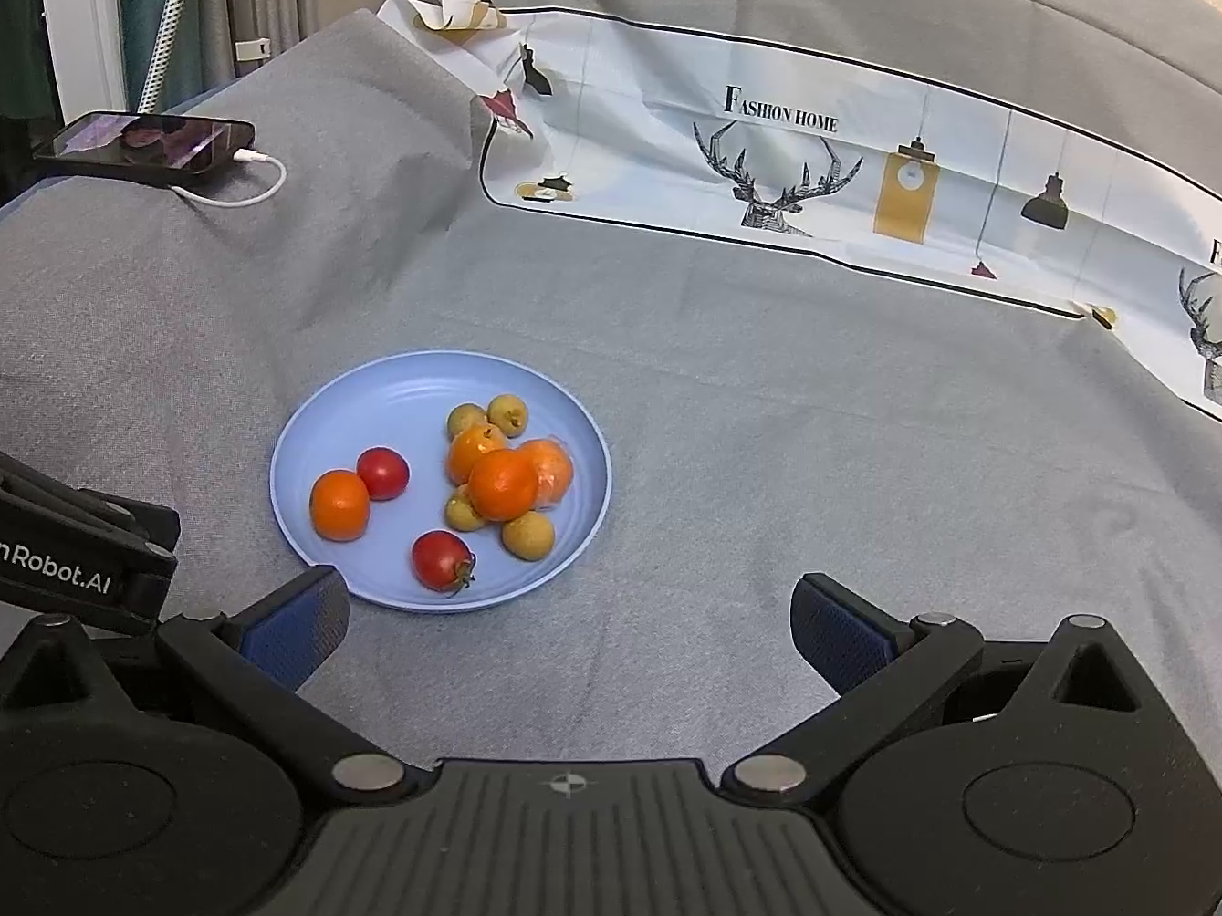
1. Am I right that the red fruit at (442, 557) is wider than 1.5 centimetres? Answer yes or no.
Yes
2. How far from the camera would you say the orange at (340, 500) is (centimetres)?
~35.0 centimetres
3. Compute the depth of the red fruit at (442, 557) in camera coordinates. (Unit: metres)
~0.342 metres
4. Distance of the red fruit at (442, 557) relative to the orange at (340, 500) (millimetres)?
~64 millimetres
